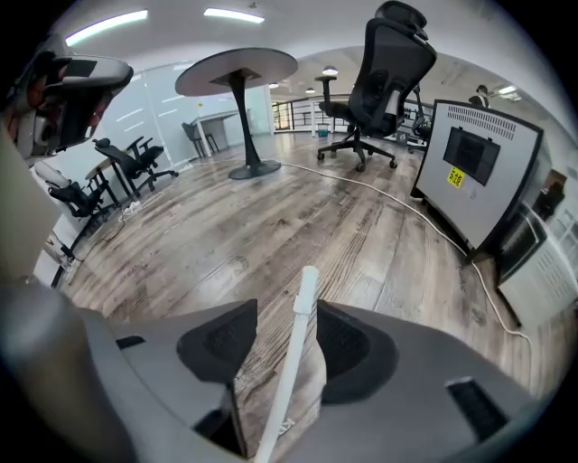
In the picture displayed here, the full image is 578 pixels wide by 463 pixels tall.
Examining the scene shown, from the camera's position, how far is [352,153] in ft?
3.951

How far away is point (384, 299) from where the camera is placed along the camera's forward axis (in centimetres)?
26.0

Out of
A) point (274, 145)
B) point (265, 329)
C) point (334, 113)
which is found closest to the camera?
point (265, 329)

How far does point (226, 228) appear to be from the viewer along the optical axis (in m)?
0.497

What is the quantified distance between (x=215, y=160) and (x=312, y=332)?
86.19 inches

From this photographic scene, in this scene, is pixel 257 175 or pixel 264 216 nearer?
pixel 264 216

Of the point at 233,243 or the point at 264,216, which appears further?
the point at 264,216

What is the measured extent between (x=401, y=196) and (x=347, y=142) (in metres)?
0.644

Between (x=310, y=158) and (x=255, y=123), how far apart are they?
3807 millimetres

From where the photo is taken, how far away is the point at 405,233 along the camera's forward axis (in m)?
0.390

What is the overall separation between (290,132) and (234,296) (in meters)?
4.411

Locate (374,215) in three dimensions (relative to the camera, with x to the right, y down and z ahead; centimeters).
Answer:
(33.6, -7.6, 47.3)

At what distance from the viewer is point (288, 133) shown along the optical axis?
3.284 m

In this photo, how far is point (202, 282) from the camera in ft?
1.101

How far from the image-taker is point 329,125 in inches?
112.12

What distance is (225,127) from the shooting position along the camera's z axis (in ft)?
8.603

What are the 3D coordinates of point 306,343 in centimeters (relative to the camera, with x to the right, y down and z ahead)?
(3.7, 20.9, 22.4)
